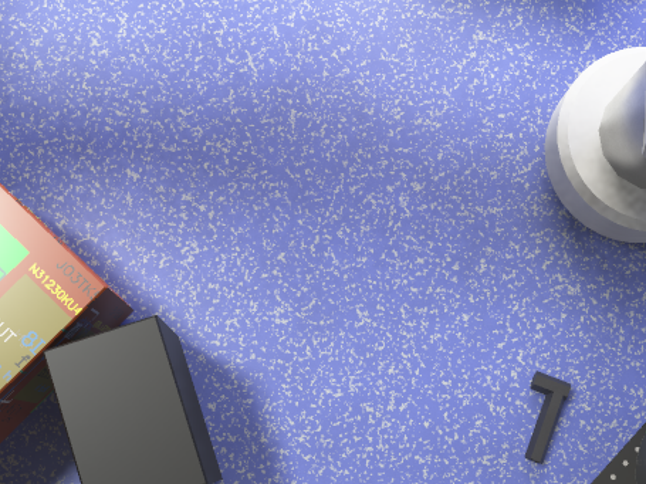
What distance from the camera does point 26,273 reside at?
456 mm

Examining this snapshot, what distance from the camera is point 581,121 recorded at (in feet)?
1.685

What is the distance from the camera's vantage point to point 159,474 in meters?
0.434

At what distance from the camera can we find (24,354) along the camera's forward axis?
450 mm

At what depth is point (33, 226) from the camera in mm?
460

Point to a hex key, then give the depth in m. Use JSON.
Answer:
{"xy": [547, 413], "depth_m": 0.516}

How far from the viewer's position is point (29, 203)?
21.16 inches

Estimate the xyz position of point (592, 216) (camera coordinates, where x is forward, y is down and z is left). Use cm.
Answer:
(51.9, -1.2, -12.3)

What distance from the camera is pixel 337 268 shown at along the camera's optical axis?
535 mm

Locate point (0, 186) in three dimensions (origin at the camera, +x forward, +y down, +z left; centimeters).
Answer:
(46.2, -2.2, 12.8)

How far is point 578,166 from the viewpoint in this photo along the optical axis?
510mm

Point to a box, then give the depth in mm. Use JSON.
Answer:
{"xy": [131, 416], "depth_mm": 437}
